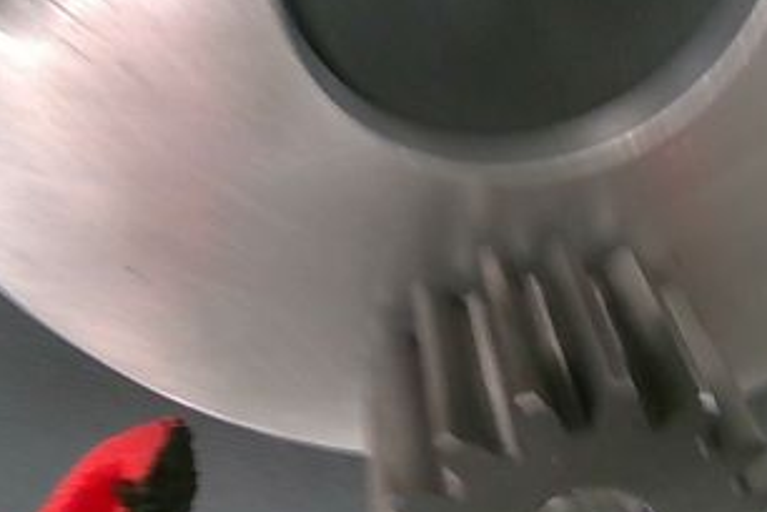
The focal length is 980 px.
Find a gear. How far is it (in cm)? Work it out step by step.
Pixel: (572, 465)
Endpoints: (371, 464), (761, 434)
Size in the image = sqrt((761 - 371)^2 + (464 - 434)^2) = 391 px
Real size: about 3.8 cm
Distance = focal length * real size / size in the image = 980 * 3.8 / 391 = 9.5 cm
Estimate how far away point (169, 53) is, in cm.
9.5
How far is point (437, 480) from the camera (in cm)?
9.2
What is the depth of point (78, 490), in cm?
8.6
